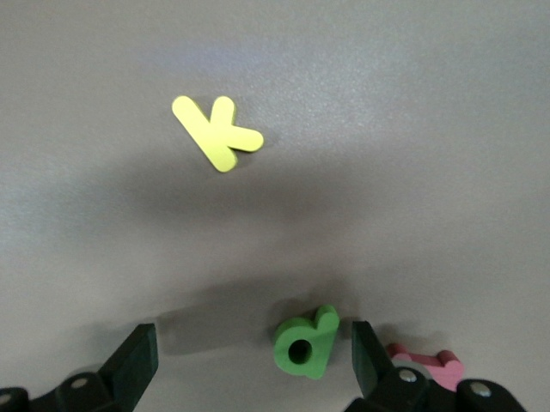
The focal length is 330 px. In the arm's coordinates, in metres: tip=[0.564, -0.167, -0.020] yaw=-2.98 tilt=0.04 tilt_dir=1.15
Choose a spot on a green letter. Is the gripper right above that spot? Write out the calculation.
Green letter: at (307, 344)
Spot straight below the gripper: (254, 328)
Offset right in the image ~ 0.024 m
Offset up in the image ~ 0.000 m
Image right, in the arm's axes = (cos(yaw), sin(yaw)) = (cos(-2.98), sin(-2.98)) = (-0.987, -0.161)
Image up, in the arm's axes = (-sin(yaw), cos(yaw)) = (0.161, -0.987)
Move = offset right * image right + offset up * image up = 0.024 * (-0.987, -0.161) + 0.000 * (0.161, -0.987) = (-0.024, -0.004) m
Goal = tip + move = (0.564, -0.167) + (-0.024, -0.004) = (0.540, -0.171) m
Distance to move = sqrt((-0.024)**2 + (-0.004)**2) = 0.024 m
Lined up (within 0.02 m)? 0.024 >= 0.02, so no
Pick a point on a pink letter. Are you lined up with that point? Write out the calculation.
Pink letter: at (425, 365)
Spot straight below the gripper: (254, 328)
Offset right in the image ~ 0.076 m
Offset up in the image ~ -0.007 m
Image right, in the arm's axes = (cos(yaw), sin(yaw)) = (cos(-2.98), sin(-2.98)) = (-0.987, -0.161)
Image up, in the arm's axes = (-sin(yaw), cos(yaw)) = (0.161, -0.987)
Move = offset right * image right + offset up * image up = 0.076 * (-0.987, -0.161) + (-0.007) * (0.161, -0.987) = (-0.076, -0.005) m
Goal = tip + move = (0.564, -0.167) + (-0.076, -0.005) = (0.488, -0.172) m
Distance to move = sqrt((-0.076)**2 + (-0.005)**2) = 0.076 m
Lined up (within 0.02 m)? 0.076 >= 0.02, so no
